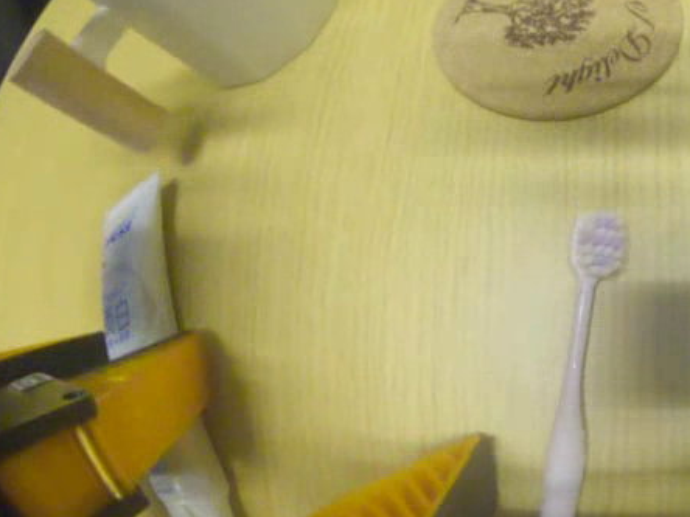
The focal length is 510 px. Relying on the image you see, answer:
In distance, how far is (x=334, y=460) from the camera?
8.12 inches

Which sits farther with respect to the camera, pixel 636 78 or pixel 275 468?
pixel 275 468

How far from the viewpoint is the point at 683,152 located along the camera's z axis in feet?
0.505

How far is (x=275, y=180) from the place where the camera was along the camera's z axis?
0.243 metres

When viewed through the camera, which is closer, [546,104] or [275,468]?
[546,104]

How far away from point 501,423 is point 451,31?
19.6cm

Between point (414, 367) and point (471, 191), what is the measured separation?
8.2 centimetres

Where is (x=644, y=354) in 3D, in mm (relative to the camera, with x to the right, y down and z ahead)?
(103, 41, 150)

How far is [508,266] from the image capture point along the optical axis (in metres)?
0.181

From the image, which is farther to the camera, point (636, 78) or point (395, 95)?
point (395, 95)

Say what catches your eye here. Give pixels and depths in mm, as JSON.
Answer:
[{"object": "round coaster", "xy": [558, 28], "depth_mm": 189}, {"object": "toothbrush", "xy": [571, 426], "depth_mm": 156}]

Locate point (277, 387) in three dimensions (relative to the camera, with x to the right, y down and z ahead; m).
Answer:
(-0.035, 0.064, 0.225)

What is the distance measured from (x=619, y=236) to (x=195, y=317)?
20.9cm

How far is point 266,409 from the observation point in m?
0.227

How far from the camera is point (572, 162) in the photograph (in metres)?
0.176

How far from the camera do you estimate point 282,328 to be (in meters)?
0.227

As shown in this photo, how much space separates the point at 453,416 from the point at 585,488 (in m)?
0.060

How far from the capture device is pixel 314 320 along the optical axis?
21.9cm
